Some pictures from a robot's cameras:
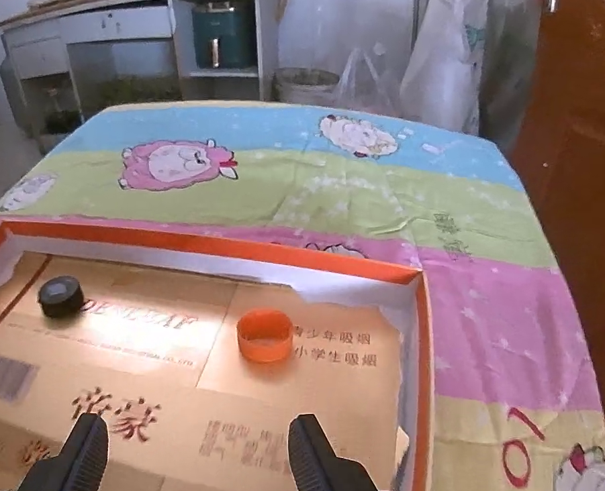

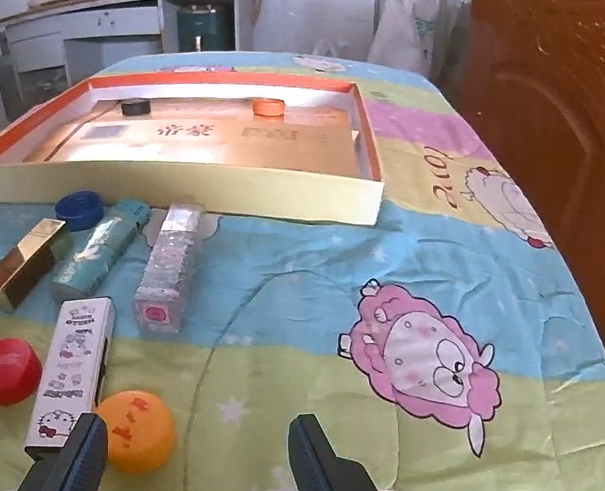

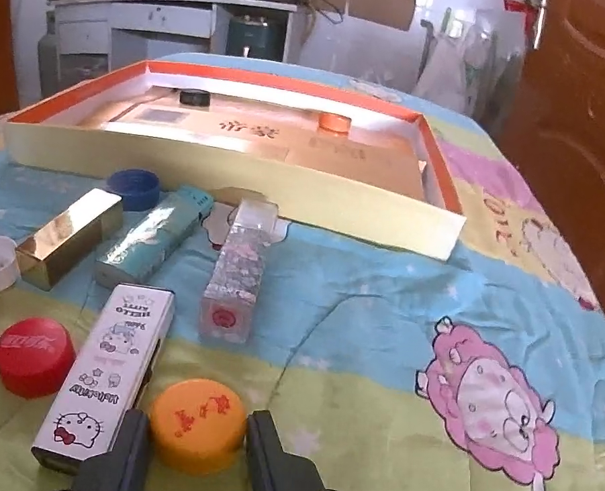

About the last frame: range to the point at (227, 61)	63.6cm.
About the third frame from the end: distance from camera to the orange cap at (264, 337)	22.0cm.
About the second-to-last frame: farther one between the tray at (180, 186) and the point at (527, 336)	The tray at (180, 186).
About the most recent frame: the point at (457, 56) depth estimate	134.1cm.
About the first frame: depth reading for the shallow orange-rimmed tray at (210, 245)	25.0cm.
